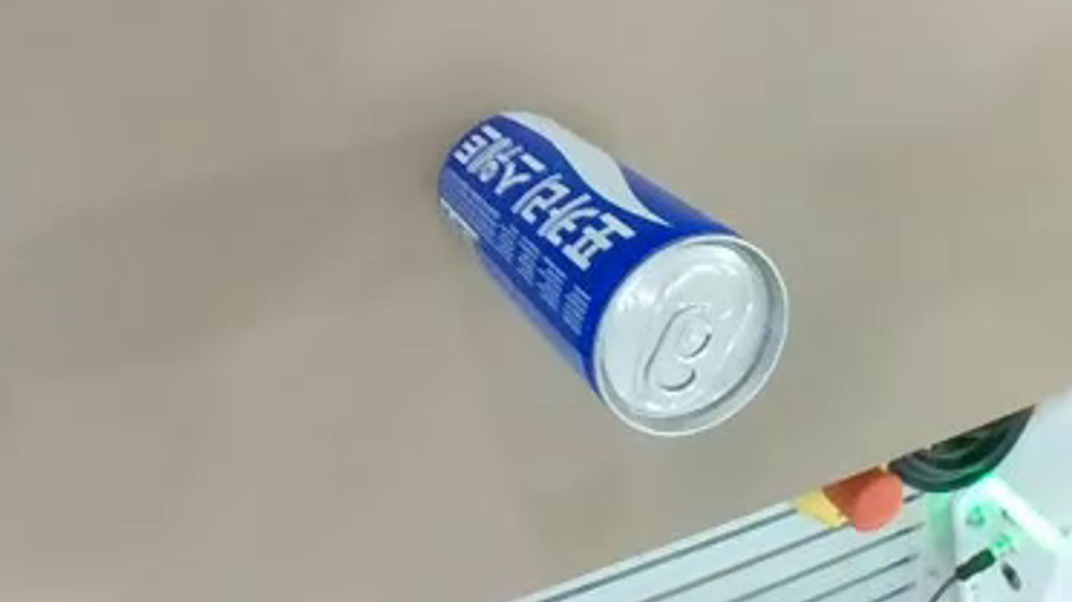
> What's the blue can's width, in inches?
2
